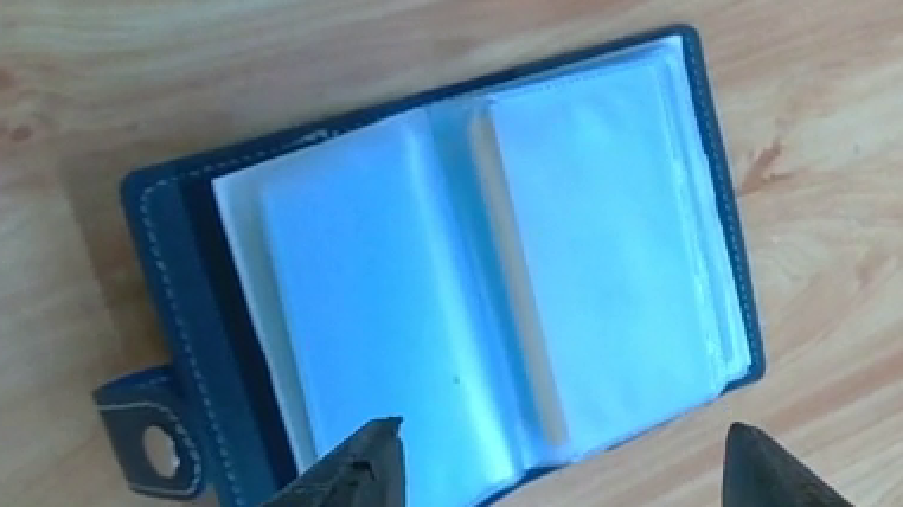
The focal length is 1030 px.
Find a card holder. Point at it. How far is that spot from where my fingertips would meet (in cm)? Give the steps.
Where the fingertips would meet: pixel (561, 443), depth ≈ 14.9 cm
Card holder: pixel (451, 259), depth ≈ 24.0 cm
Ahead = object depth − fingertip depth = 24.0 − 14.9 = 9.1 cm
Right of the fingertips ≈ -2.6 cm
Down from the fingertips ≈ -3.2 cm
Straight-line distance = √(ahead² + right² + down²) = √(9.1² + (-2.6)² + (-3.2)²) = 10.0 cm
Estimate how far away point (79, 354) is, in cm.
21.8
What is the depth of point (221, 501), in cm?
21.7
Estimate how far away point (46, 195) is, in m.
0.211
